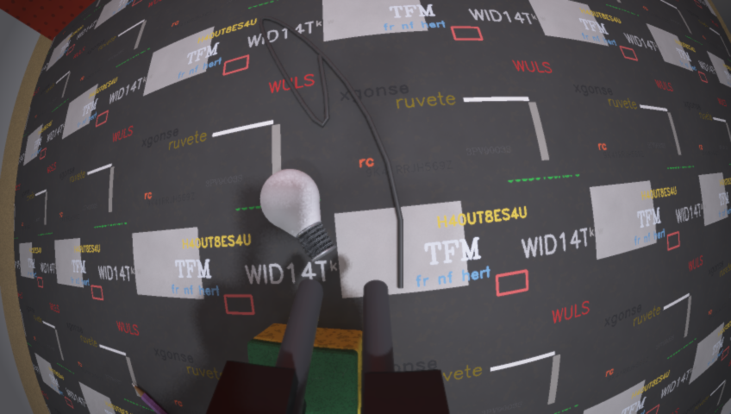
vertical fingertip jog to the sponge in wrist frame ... down by 0.05 m
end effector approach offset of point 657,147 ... 0.08 m
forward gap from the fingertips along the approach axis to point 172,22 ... 0.18 m
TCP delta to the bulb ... left by 0.03 m; up by 0.01 m; forward by 0.05 m
